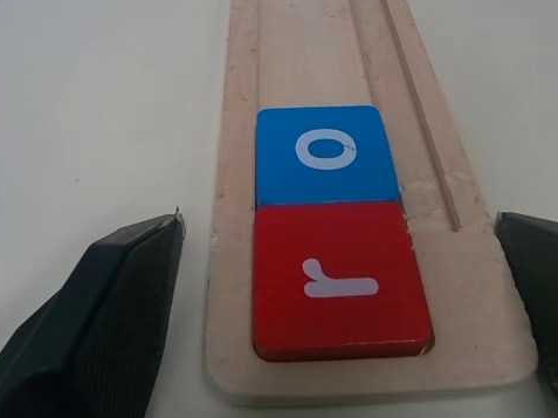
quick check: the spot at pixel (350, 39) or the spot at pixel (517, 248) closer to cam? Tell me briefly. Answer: The nearer one is the spot at pixel (517, 248).
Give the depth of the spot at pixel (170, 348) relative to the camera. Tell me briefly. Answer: Approximately 9.4cm.
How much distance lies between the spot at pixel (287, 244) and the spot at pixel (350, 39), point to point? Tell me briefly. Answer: Around 8.2cm, point to point.
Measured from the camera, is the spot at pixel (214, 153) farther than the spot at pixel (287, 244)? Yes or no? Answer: Yes.
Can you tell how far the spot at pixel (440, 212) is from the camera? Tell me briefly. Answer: The depth is 10.3cm.
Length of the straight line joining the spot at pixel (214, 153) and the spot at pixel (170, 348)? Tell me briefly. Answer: About 5.2cm apart.
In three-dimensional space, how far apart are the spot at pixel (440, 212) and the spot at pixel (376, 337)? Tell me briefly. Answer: roughly 3.6cm
